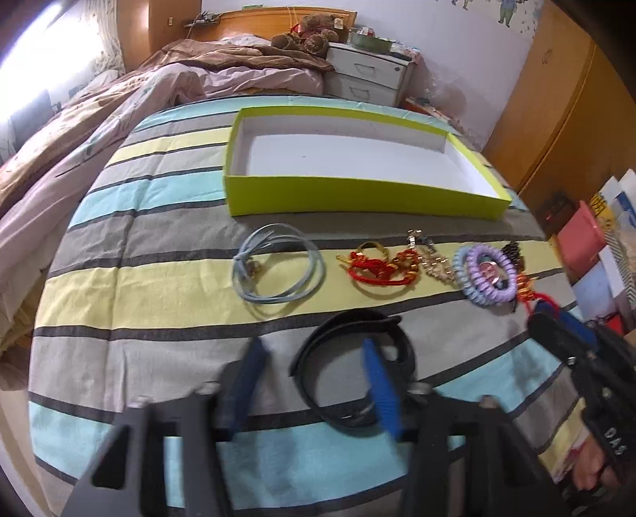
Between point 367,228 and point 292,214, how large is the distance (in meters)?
0.056

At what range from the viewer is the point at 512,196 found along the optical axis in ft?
0.874

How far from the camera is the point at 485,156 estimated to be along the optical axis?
3.666ft

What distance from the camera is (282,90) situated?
780 millimetres

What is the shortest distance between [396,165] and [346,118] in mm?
86

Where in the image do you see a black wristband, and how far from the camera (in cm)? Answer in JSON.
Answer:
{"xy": [353, 329], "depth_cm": 13.3}

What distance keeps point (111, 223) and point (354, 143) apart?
0.259 metres

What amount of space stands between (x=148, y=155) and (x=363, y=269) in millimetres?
262

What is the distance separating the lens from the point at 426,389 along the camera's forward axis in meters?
0.076

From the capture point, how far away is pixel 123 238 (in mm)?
141

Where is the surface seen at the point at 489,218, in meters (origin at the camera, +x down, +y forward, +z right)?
(-0.065, 0.211, 0.188)

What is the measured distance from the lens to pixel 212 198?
17.5cm

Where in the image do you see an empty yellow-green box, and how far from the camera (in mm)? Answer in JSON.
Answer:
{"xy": [357, 199], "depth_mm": 170}

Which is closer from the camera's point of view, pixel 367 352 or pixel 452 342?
pixel 367 352

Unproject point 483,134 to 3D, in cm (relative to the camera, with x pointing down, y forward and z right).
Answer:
(-93.7, 109.9, 109.5)

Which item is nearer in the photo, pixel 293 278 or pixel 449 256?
pixel 293 278

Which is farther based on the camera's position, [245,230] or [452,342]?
[245,230]

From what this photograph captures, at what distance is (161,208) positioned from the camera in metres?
0.162

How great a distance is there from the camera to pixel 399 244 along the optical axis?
0.572 ft
